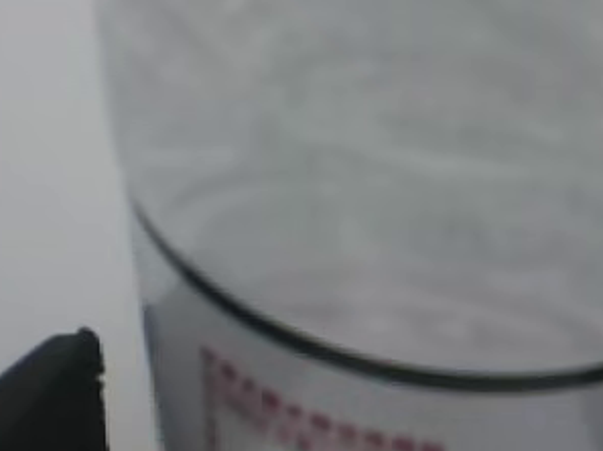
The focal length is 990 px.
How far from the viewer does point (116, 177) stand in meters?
0.269

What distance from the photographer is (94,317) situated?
234 millimetres

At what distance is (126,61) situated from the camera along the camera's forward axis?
10.95 inches

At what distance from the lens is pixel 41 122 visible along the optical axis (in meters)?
0.286

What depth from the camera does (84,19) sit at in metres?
0.324

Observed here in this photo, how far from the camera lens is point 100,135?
28.2 cm

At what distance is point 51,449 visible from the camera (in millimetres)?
99
